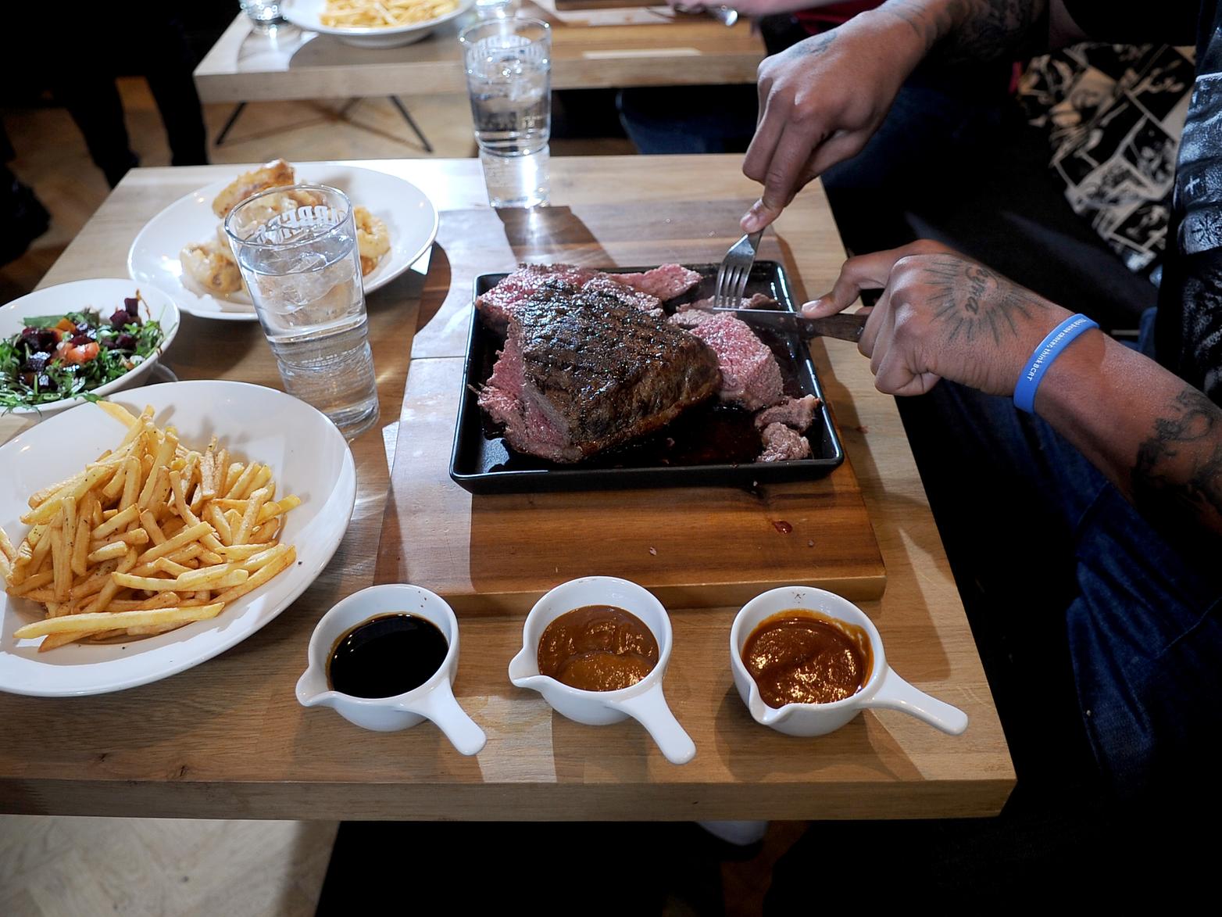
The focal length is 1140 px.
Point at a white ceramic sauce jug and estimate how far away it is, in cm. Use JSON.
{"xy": [849, 706], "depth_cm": 56.1}
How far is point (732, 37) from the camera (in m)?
1.228
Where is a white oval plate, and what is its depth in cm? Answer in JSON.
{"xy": [203, 223], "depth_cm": 90.6}
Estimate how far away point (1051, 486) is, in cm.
83.6
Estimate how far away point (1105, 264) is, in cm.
107.2
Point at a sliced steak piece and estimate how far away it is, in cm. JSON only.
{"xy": [591, 374], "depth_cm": 70.8}
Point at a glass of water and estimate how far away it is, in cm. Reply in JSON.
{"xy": [311, 297], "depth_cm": 71.6}
